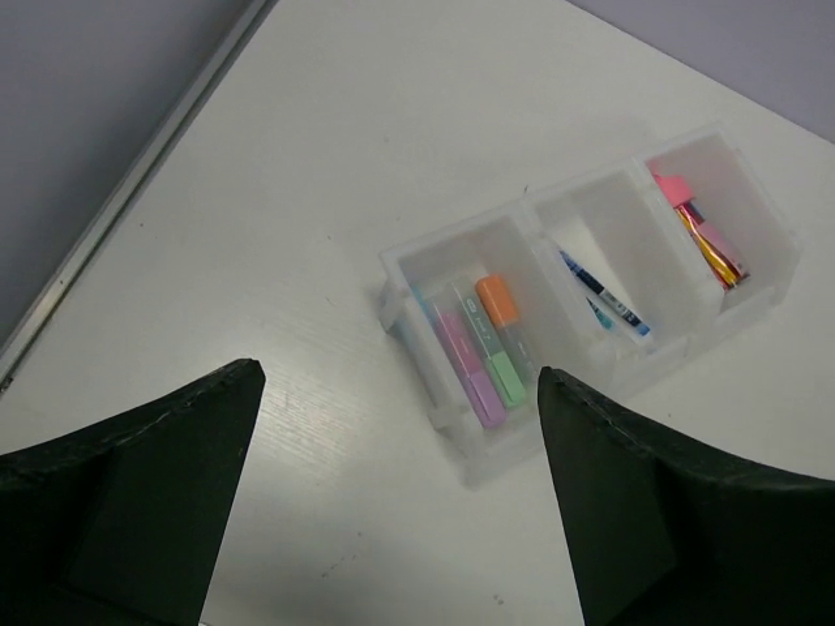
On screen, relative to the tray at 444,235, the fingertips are lower.
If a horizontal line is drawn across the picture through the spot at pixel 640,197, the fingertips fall below it.
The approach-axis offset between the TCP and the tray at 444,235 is 0.21 m.
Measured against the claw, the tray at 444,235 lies right.
